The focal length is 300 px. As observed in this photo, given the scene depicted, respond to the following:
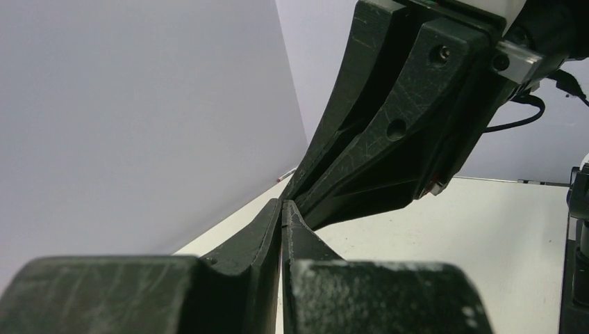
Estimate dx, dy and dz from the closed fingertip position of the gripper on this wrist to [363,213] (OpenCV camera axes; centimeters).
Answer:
(4.6, 0.8, 2.6)

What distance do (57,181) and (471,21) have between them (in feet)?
2.336

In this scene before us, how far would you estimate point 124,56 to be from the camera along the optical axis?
642mm

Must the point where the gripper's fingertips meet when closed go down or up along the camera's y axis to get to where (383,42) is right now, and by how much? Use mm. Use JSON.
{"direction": "up", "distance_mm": 72}

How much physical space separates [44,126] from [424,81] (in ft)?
2.231

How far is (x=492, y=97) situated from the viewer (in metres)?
0.129

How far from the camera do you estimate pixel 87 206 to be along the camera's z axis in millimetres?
626

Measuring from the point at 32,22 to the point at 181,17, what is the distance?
0.296m

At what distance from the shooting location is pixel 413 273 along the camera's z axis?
1.27 inches

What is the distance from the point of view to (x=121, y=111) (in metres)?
0.651

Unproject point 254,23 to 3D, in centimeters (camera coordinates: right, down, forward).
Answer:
(-11.3, -43.8, 88.9)

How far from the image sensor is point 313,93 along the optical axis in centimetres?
101.1

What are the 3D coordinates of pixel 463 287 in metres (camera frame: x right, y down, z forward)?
(0.018, 0.012, 0.032)

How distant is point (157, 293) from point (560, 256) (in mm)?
613

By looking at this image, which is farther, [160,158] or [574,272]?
[160,158]

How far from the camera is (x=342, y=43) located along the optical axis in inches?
34.16

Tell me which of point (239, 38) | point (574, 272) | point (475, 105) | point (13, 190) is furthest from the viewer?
point (239, 38)

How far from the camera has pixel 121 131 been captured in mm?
658

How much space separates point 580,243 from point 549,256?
0.046m

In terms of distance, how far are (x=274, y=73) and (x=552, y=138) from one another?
745 mm

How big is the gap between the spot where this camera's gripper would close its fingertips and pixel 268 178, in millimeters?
863

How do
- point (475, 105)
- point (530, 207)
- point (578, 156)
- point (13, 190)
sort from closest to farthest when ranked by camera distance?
point (475, 105), point (13, 190), point (530, 207), point (578, 156)

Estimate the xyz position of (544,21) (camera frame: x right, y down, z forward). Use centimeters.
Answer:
(10.9, -6.4, 12.9)

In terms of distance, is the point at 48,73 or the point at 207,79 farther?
the point at 207,79

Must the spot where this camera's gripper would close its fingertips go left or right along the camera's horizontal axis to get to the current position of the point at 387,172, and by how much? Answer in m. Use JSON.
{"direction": "right", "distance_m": 0.055}

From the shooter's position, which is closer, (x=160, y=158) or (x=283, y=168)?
(x=160, y=158)

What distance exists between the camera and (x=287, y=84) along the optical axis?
1019 millimetres
